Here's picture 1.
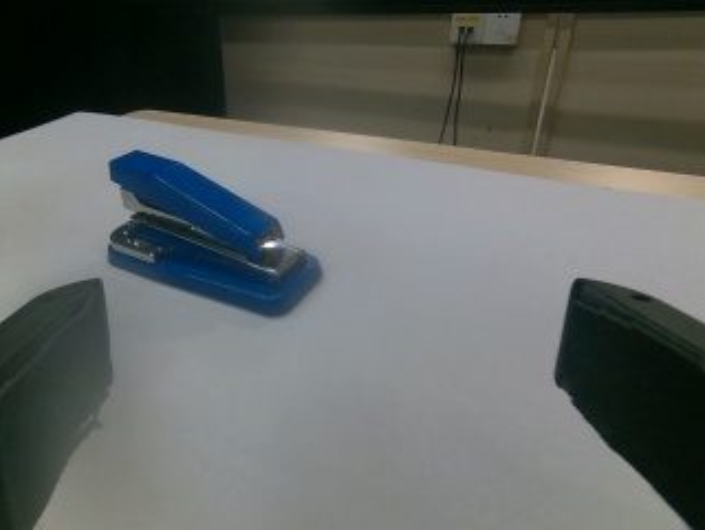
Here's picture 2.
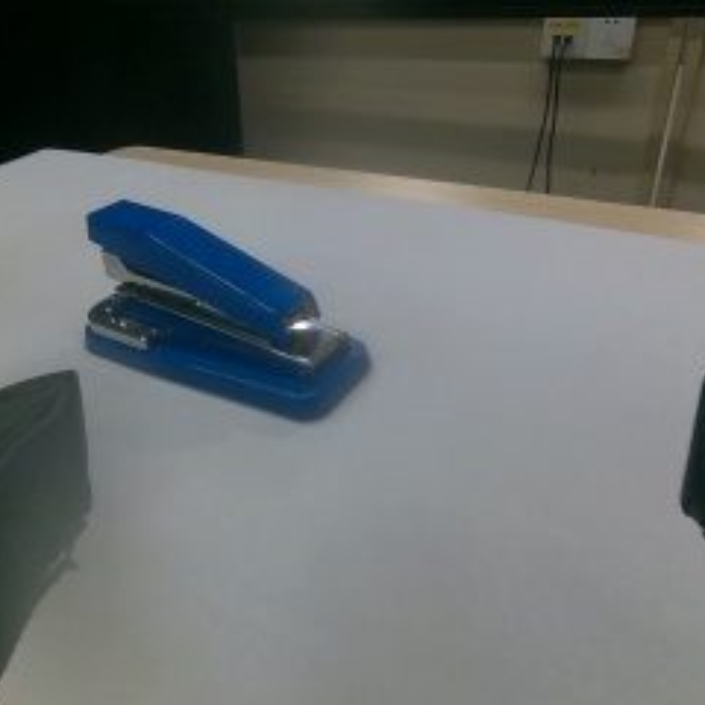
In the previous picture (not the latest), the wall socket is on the right.
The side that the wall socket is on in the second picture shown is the right.
